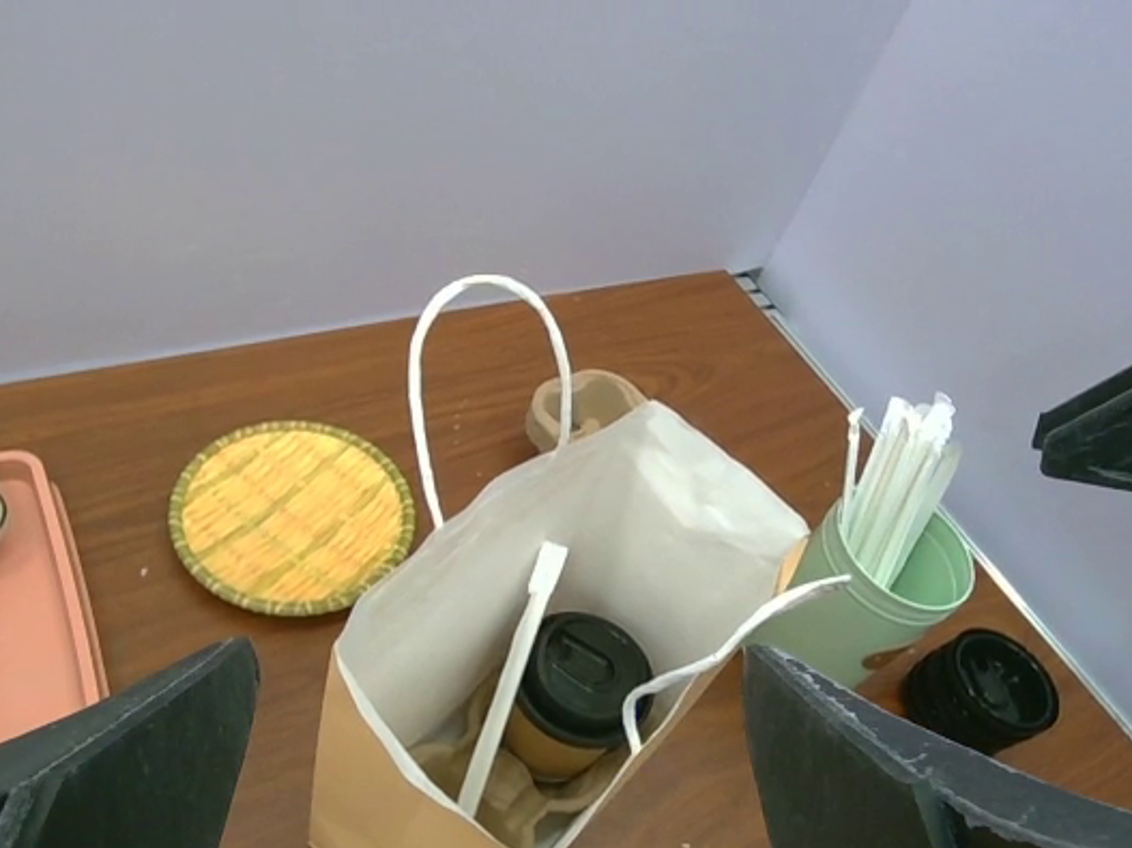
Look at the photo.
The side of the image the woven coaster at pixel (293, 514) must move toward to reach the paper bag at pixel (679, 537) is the right.
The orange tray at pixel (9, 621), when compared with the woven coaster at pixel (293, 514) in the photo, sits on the left.
